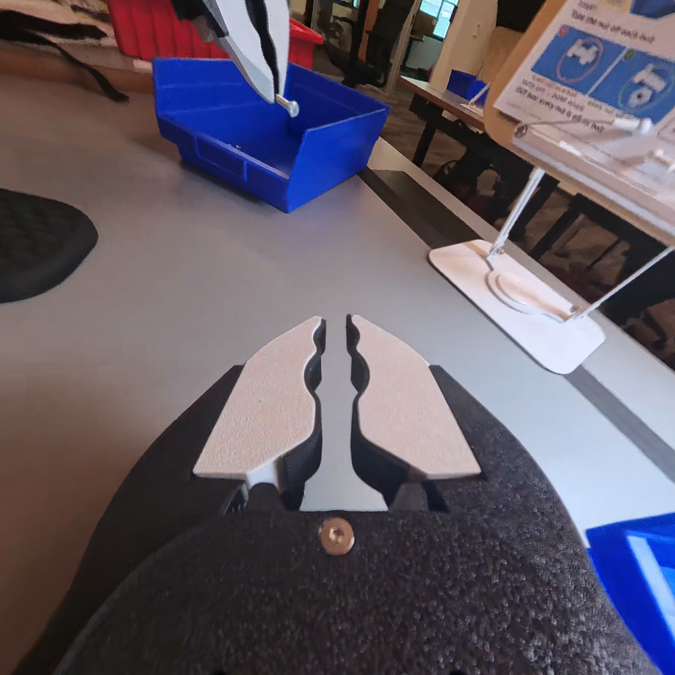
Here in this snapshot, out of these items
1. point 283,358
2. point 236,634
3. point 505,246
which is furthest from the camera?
point 505,246

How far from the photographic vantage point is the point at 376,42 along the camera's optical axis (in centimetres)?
278.0

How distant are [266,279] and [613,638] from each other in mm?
295

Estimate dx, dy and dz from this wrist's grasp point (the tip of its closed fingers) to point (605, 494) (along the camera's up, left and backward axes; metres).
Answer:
(-0.140, -0.224, -0.092)

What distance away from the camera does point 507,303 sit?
36.7 cm

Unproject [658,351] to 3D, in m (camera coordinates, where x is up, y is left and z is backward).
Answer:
(-0.089, -2.068, -1.824)

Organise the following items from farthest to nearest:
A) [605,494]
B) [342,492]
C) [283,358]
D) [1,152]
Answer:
[1,152]
[605,494]
[342,492]
[283,358]

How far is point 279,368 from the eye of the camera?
94 millimetres

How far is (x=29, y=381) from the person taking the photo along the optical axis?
0.594ft

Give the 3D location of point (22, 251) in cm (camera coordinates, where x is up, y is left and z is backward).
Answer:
(6.7, 24.3, -21.8)

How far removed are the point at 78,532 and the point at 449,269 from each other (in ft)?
1.383

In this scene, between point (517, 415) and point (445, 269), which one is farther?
point (445, 269)

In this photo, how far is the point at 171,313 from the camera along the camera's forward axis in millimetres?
239

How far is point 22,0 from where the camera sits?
23.16 inches

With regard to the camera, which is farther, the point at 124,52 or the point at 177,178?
the point at 124,52

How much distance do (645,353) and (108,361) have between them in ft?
2.016

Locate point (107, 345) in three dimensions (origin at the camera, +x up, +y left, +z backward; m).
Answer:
(-0.006, 0.170, -0.208)

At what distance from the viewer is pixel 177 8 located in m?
0.210

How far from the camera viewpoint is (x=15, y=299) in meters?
0.210

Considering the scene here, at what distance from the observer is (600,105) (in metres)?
0.253

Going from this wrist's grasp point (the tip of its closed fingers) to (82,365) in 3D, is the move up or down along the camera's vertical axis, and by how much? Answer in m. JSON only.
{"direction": "down", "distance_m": 0.028}

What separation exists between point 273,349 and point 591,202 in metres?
1.759

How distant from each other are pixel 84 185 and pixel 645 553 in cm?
56.3

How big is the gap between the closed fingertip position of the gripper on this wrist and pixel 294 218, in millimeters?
285

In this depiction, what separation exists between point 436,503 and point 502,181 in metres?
2.124

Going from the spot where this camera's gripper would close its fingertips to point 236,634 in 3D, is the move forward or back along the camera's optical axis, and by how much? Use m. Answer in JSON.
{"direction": "back", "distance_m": 0.105}
